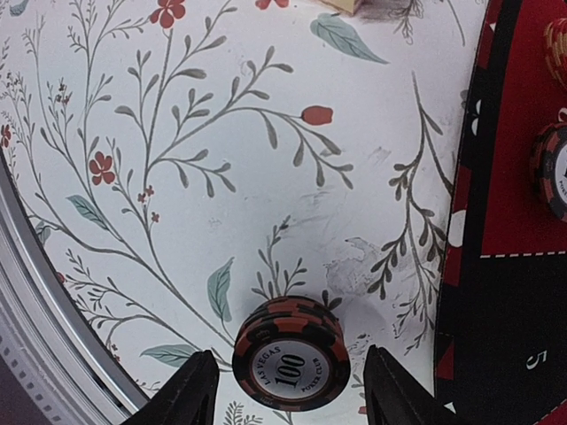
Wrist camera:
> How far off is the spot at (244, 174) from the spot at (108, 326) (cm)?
10.7
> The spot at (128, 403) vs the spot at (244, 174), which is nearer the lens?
spot at (244, 174)
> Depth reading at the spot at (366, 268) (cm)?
10.9
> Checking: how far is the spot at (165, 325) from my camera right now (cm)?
12.4
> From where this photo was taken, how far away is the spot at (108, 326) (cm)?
12.9
